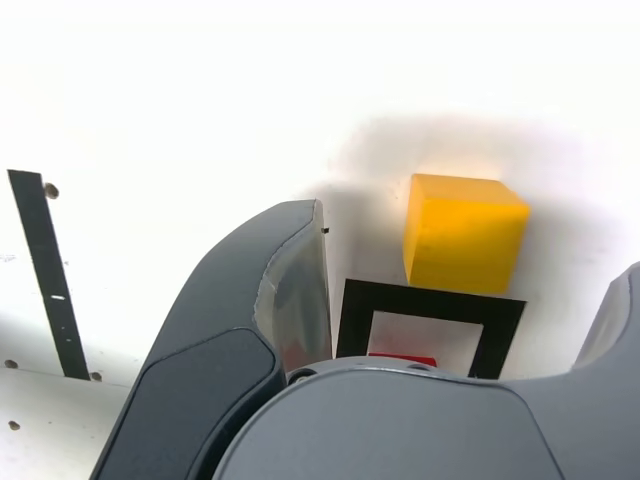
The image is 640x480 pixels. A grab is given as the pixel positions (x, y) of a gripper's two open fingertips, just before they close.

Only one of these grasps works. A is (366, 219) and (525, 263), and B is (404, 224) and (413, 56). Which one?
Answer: A

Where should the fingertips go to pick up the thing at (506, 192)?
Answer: [[446, 125], [459, 299]]

